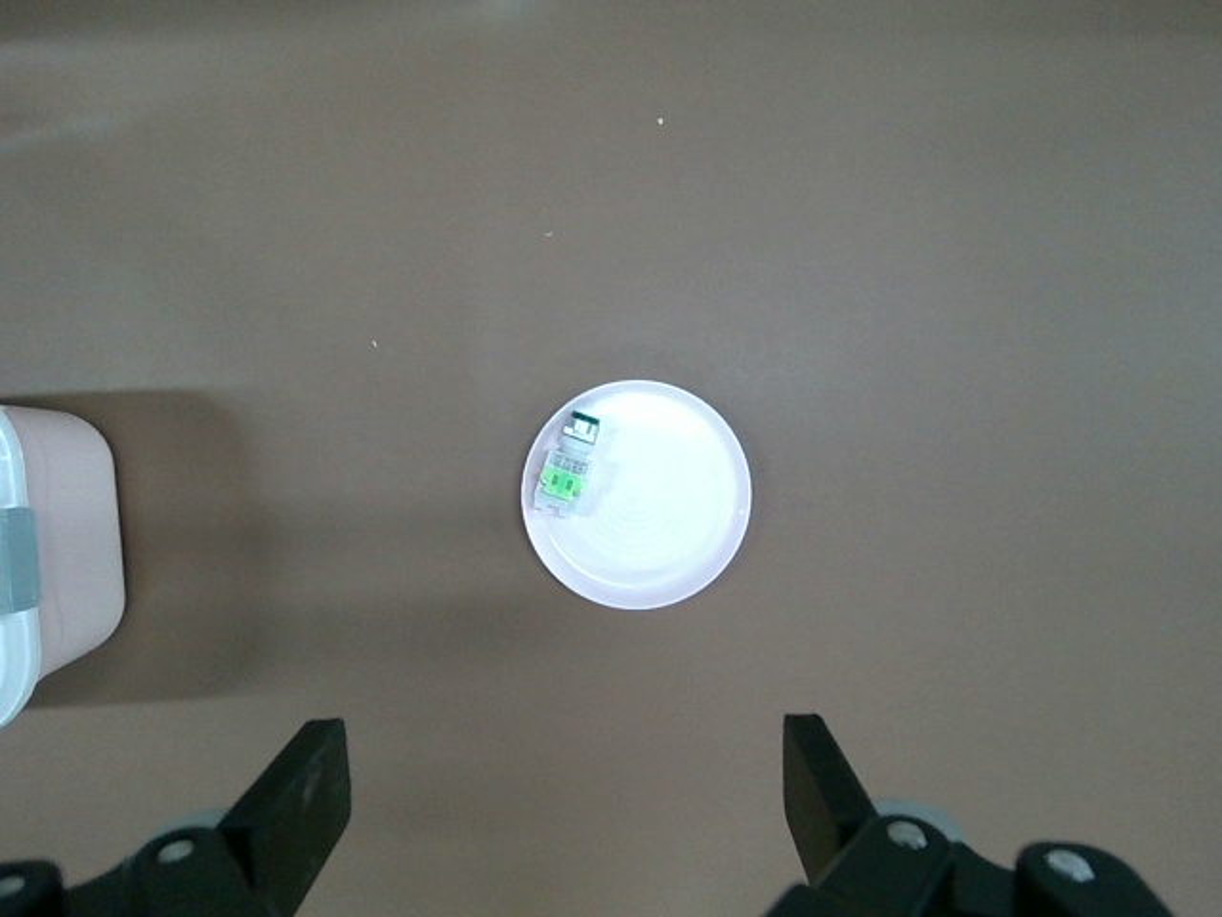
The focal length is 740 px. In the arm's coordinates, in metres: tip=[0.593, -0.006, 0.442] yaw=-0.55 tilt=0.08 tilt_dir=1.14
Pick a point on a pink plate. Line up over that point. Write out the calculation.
Pink plate: at (667, 526)
Spot straight below the gripper: (603, 515)
Offset right in the image: about 0.052 m
Offset up in the image: about -0.009 m
Image right, in the arm's axes = (cos(yaw), sin(yaw)) = (cos(-0.55), sin(-0.55)) = (0.853, -0.523)
Image up, in the arm's axes = (-sin(yaw), cos(yaw)) = (0.523, 0.853)
Move = offset right * image right + offset up * image up = 0.052 * (0.853, -0.523) + (-0.009) * (0.523, 0.853) = (0.040, -0.035) m
Goal = tip + move = (0.593, -0.006) + (0.040, -0.035) = (0.633, -0.041) m
Distance to move = sqrt(0.040^2 + (-0.035)^2) = 0.053 m
Lined up before the move (within 0.02 m)? 0.053 >= 0.02, so no
